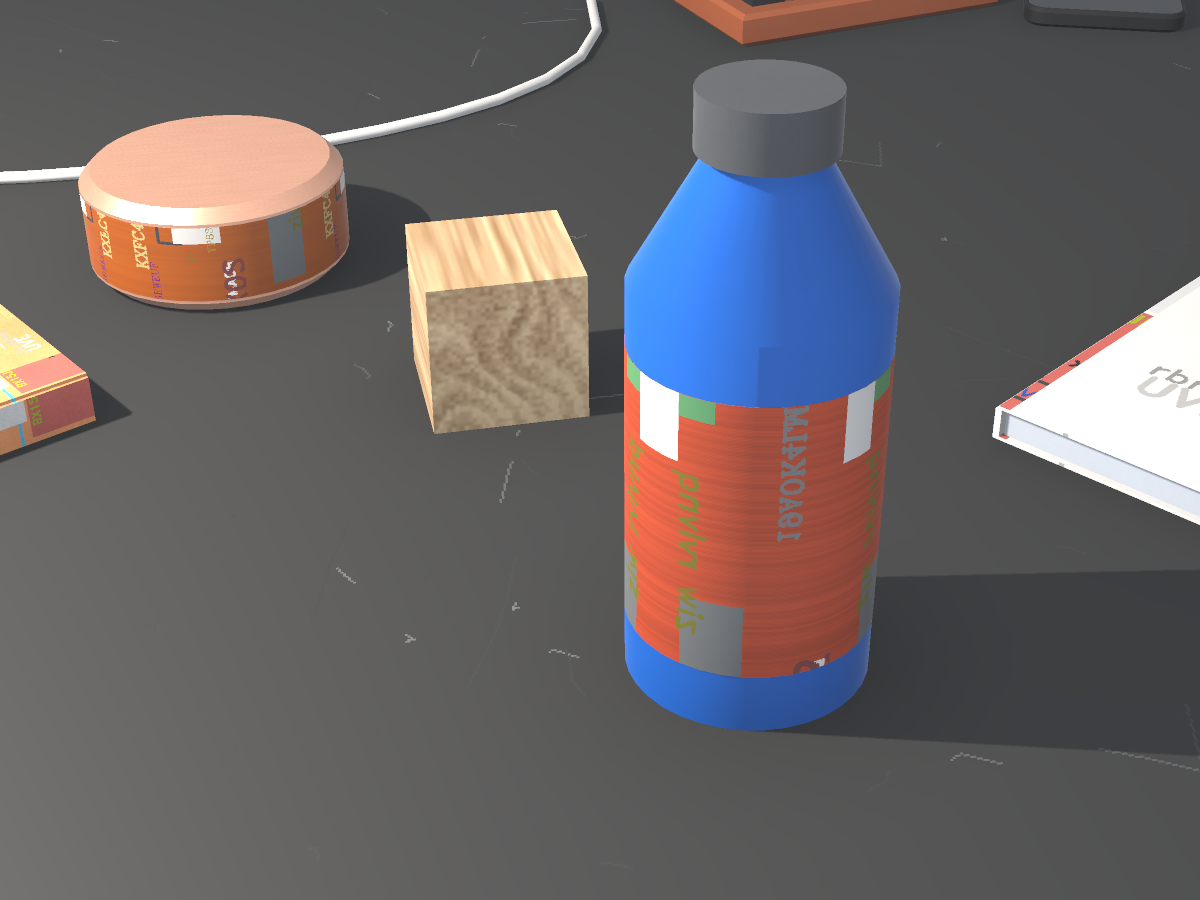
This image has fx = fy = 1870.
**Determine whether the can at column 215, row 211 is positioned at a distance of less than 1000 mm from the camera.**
Yes.

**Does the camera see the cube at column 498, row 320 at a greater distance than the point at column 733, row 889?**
Yes.

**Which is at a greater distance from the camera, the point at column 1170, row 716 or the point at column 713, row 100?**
The point at column 1170, row 716.

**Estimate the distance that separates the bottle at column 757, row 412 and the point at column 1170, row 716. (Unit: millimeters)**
Roughly 126 mm.

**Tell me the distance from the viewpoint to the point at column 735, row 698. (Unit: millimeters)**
Roughly 412 mm.

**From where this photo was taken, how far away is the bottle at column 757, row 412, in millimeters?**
Roughly 373 mm.

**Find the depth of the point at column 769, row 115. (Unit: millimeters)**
Roughly 355 mm.

